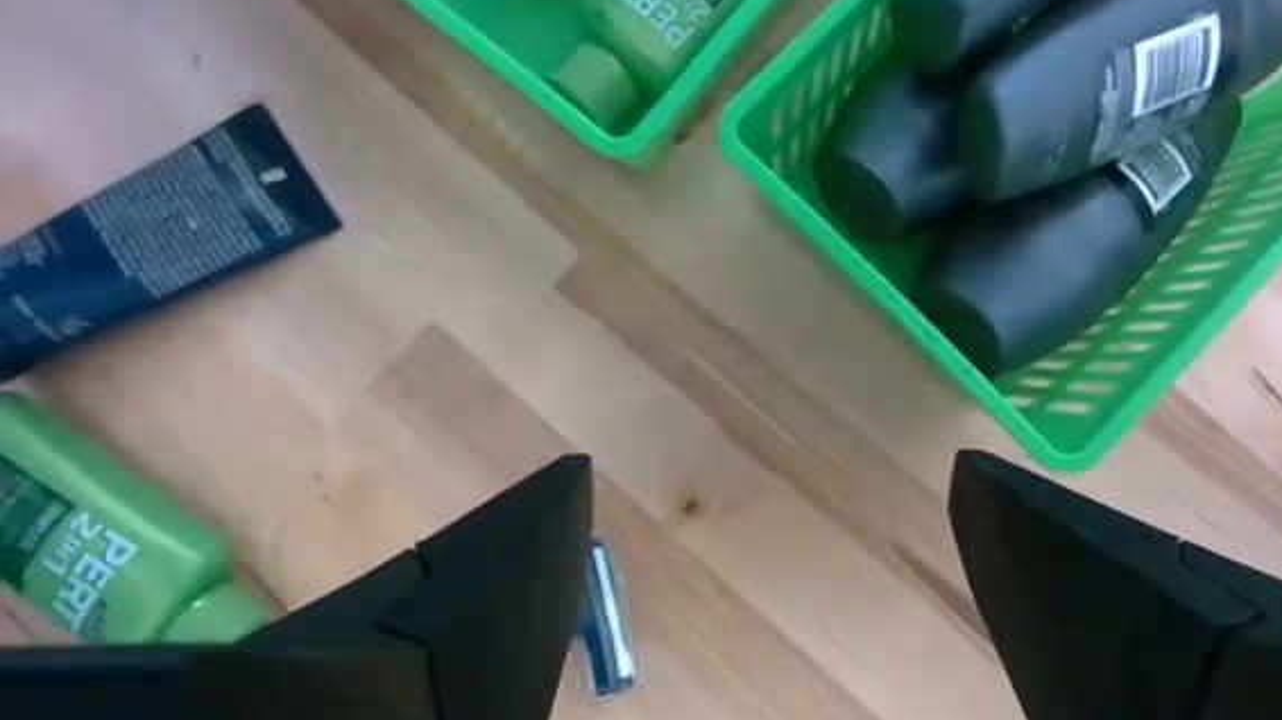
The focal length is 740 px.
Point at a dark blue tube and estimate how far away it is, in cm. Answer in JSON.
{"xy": [220, 204], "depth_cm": 21.2}
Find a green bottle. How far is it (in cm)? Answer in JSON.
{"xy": [116, 564], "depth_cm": 18.5}
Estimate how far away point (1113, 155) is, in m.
0.167
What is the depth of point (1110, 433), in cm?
16.0
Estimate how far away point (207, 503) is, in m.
0.211
